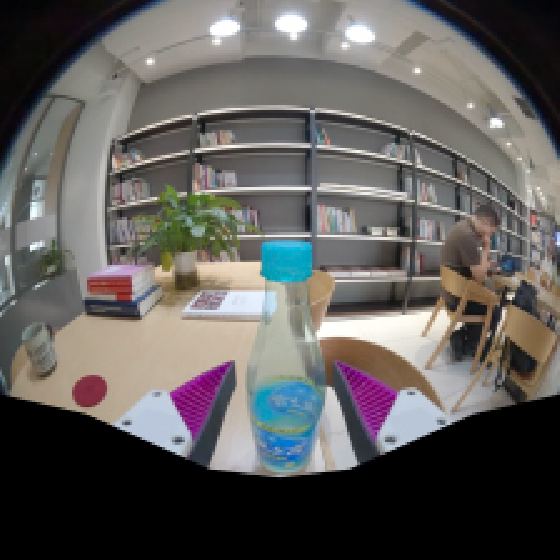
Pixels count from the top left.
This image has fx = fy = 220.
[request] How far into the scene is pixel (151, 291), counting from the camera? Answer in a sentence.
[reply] The depth of pixel (151, 291) is 57.9 cm.
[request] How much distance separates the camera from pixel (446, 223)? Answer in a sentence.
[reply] Looking through the camera, pixel (446, 223) is about 216.9 cm away.
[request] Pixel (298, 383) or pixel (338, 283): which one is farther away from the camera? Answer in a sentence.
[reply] Given pixel (298, 383) and pixel (338, 283), the farther one from the lens is pixel (338, 283).
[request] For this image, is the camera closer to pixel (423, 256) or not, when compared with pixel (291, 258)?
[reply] No.
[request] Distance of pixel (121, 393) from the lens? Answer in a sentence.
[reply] From the viewpoint of this photo, pixel (121, 393) is 23.8 cm away.
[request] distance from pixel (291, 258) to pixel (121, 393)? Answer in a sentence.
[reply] distance from pixel (291, 258) to pixel (121, 393) is roughly 34.7 cm
